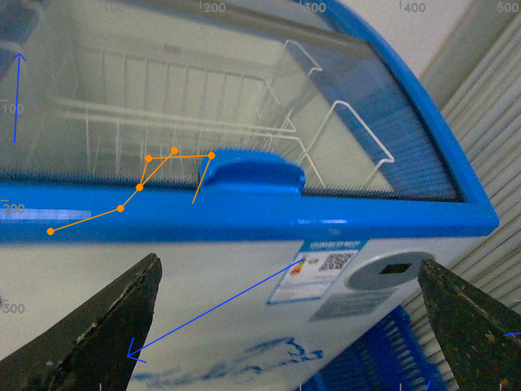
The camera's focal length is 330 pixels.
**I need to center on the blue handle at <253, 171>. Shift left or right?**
left

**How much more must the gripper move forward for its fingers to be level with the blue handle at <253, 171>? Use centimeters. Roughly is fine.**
approx. 13 cm

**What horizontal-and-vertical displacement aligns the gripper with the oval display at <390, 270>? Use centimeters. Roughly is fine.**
12 cm right, then 16 cm down

